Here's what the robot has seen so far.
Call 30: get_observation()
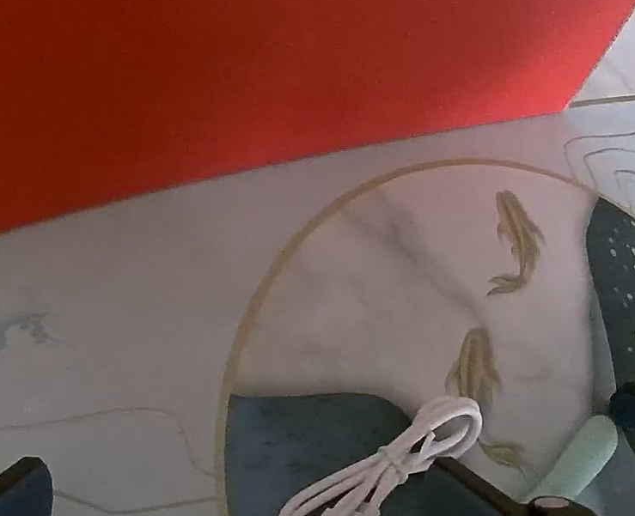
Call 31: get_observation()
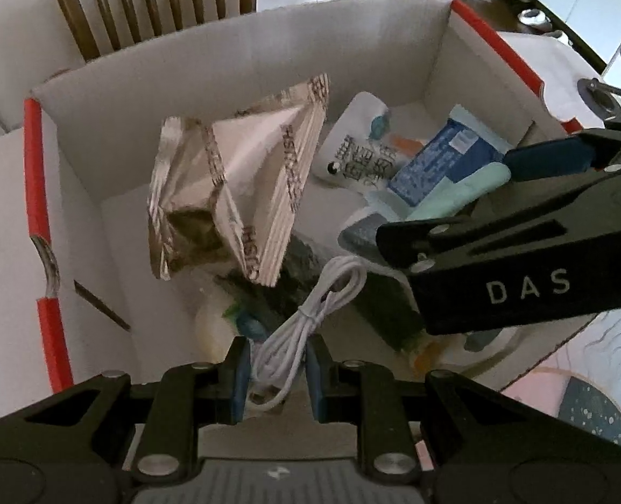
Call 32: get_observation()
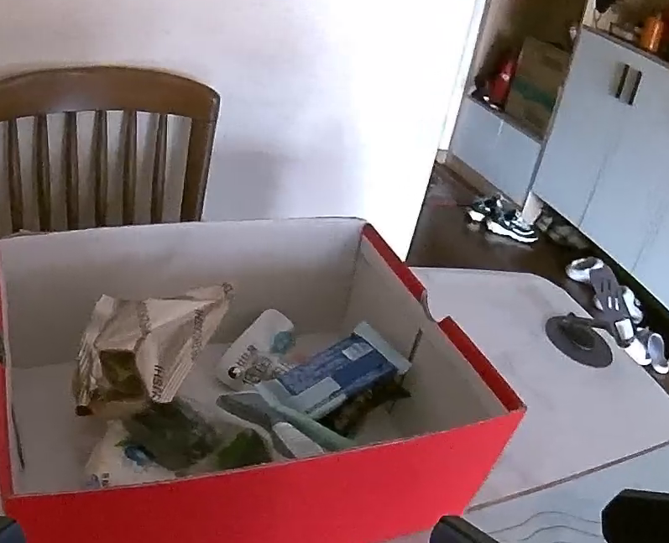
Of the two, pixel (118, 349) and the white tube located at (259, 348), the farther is the white tube located at (259, 348).
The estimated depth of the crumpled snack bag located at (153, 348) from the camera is 34.2 cm.
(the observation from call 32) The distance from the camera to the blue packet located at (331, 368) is 44.2 cm.
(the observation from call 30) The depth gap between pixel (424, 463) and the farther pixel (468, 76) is 5.1 cm.
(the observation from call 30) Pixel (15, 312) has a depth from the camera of 17.2 cm.
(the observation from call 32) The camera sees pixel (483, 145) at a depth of 247.0 cm.
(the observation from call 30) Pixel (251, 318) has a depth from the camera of 19.2 cm.
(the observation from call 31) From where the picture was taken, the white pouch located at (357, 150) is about 27.2 cm away.
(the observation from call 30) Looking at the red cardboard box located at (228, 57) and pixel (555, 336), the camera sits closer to the red cardboard box located at (228, 57).
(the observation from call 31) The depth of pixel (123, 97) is 18.5 cm.
